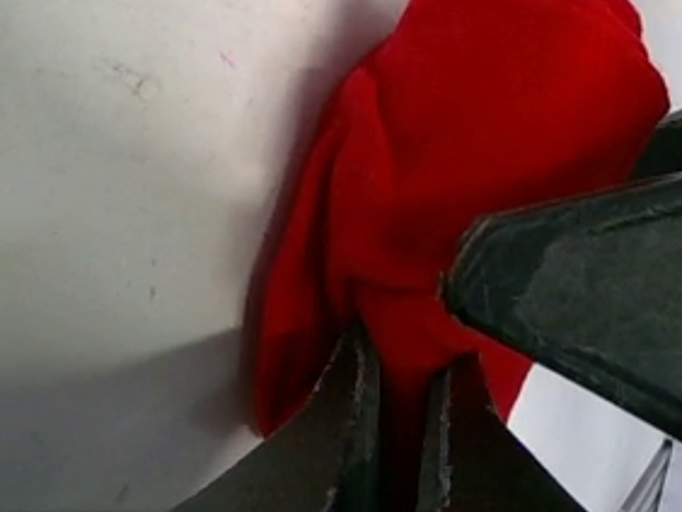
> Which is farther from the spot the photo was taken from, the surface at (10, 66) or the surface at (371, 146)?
the surface at (371, 146)
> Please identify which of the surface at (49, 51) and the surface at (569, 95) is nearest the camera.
the surface at (49, 51)
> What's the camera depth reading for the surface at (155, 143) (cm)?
11.9cm
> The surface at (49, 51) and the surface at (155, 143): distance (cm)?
2.1cm
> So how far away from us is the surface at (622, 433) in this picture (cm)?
53.1cm
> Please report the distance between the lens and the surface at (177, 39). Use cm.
11.7cm
